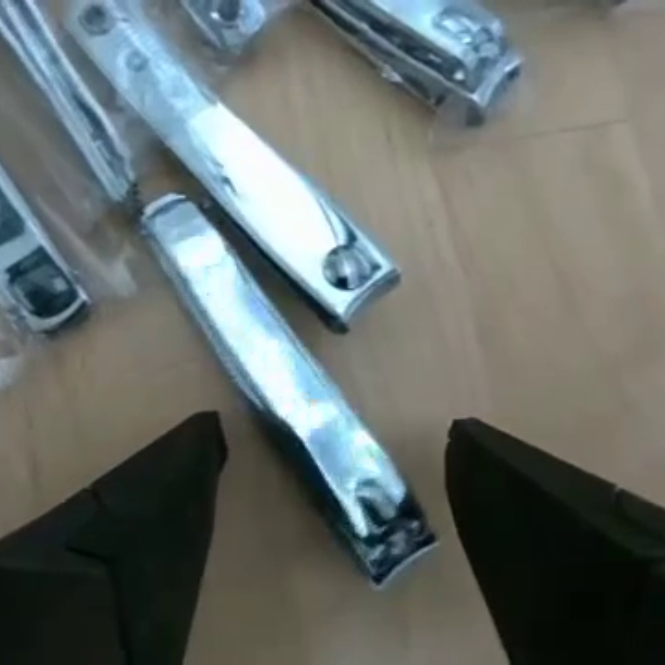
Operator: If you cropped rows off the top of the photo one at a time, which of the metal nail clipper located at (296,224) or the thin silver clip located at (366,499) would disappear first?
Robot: the metal nail clipper
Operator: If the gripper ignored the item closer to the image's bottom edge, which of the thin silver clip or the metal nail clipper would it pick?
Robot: the metal nail clipper
